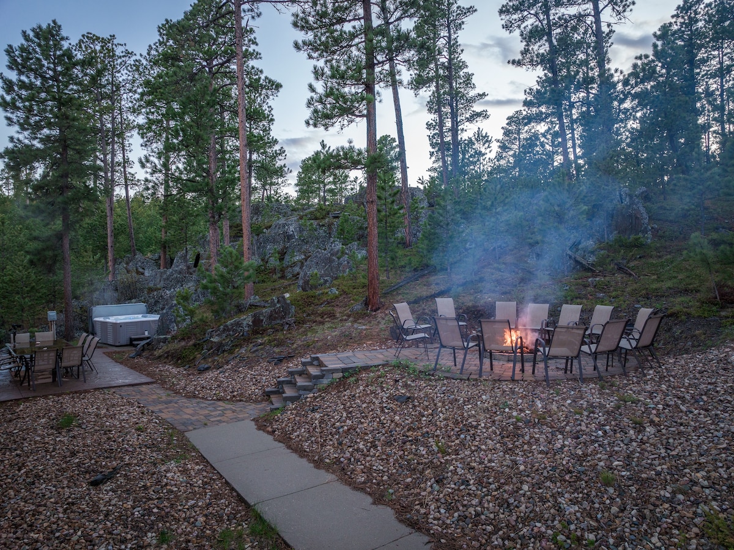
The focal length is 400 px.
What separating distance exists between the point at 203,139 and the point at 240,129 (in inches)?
57.5

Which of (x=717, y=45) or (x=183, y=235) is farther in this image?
(x=183, y=235)

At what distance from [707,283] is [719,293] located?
0.83 meters

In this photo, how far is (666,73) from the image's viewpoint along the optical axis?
1711cm

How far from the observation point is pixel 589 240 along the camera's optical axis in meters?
11.4

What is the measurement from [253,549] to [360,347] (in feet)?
16.6

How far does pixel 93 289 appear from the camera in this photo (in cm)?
1986

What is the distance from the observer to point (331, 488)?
11.5 feet

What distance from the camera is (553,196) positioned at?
386 inches

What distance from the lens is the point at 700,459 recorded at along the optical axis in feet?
9.69

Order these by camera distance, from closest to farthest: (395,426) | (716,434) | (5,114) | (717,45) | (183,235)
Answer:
(716,434) < (395,426) < (5,114) < (717,45) < (183,235)

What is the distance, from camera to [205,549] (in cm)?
283

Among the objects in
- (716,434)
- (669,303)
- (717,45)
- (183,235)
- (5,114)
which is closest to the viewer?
(716,434)

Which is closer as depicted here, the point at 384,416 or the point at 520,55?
the point at 384,416

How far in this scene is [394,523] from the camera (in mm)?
2939

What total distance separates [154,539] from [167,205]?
21.7 m

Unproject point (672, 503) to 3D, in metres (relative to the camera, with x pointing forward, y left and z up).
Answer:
(2.62, -1.99, -1.49)

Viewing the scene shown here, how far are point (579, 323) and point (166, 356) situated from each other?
9712 mm

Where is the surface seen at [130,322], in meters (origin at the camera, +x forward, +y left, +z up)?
(14.93, 8.78, -1.75)

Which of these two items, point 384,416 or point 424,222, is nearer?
point 384,416

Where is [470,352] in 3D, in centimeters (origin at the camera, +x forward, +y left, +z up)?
(694, -179, -133)

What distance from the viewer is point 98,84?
67.6 ft

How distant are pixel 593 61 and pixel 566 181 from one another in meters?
8.67
